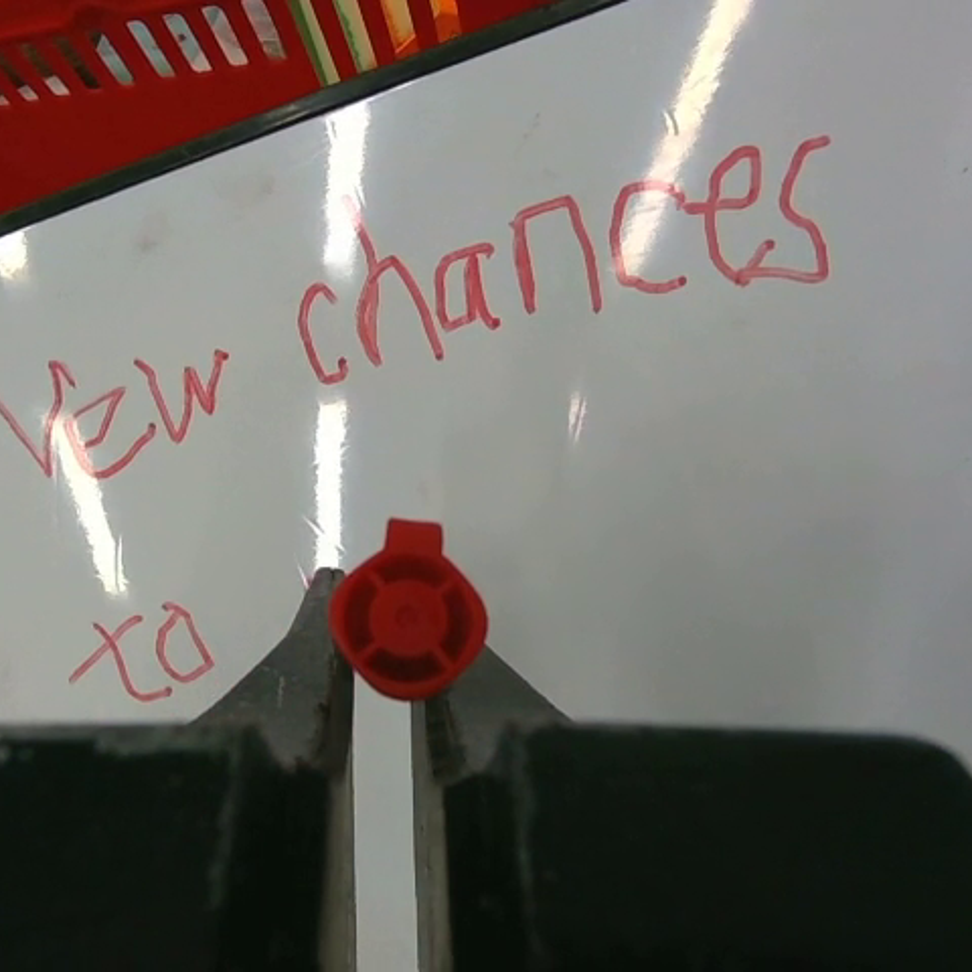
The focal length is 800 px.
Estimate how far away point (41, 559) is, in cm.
23.5
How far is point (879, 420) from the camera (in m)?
0.20
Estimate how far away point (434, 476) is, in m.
0.21
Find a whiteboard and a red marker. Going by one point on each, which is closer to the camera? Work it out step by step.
Whiteboard: pixel (727, 470), depth ≈ 20.3 cm
Red marker: pixel (408, 616), depth ≈ 7.8 cm
Depths: 7.8 < 20.3
Closer: red marker
